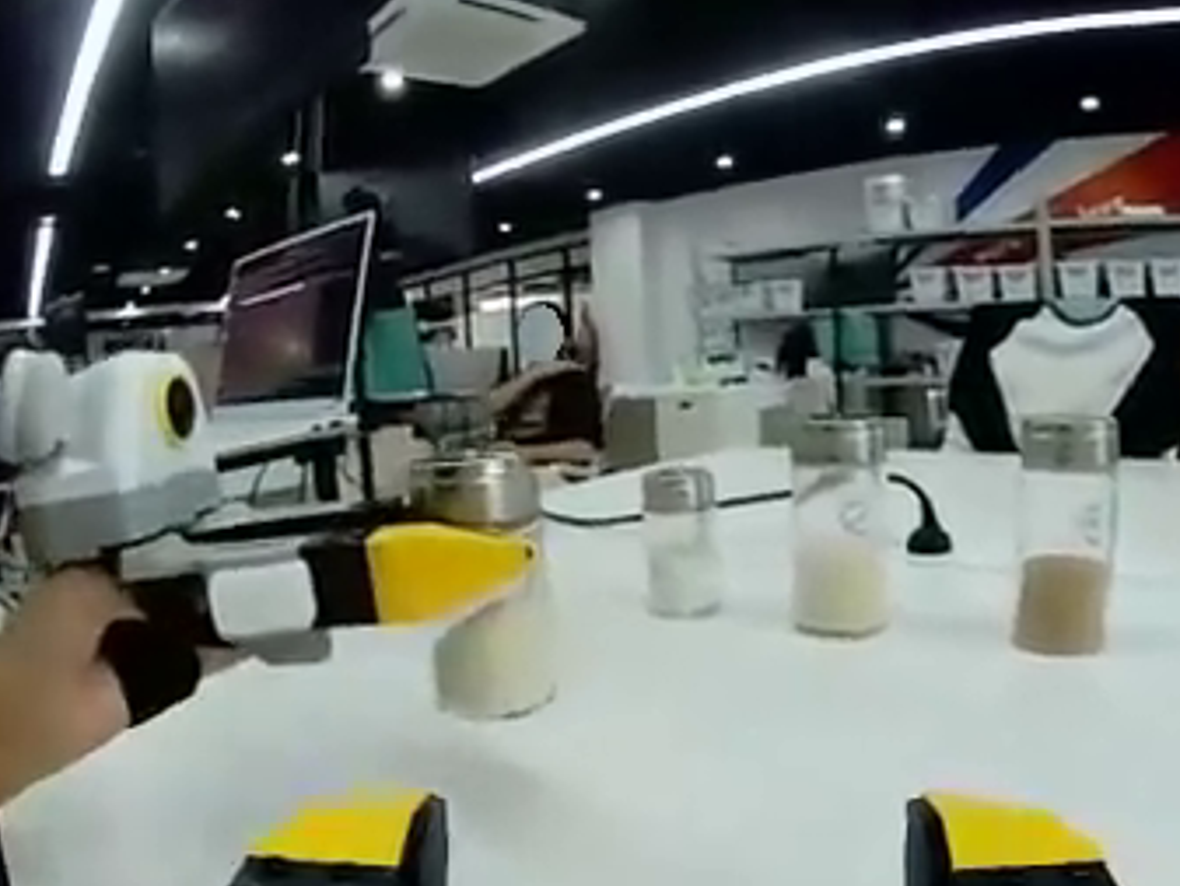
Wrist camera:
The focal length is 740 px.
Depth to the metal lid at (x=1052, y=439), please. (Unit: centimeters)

The camera is 33.9 cm from the metal lid at (x=1052, y=439).

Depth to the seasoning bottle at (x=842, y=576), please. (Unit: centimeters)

The camera is 39.8 cm from the seasoning bottle at (x=842, y=576).

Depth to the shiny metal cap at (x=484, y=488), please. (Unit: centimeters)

The camera is 22.7 cm from the shiny metal cap at (x=484, y=488).

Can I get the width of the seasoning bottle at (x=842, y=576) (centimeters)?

Roughly 5.1 cm.

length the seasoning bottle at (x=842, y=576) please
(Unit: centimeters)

Looks like 12.1 cm.

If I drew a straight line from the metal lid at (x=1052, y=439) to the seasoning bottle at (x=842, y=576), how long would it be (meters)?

Around 0.136 m.

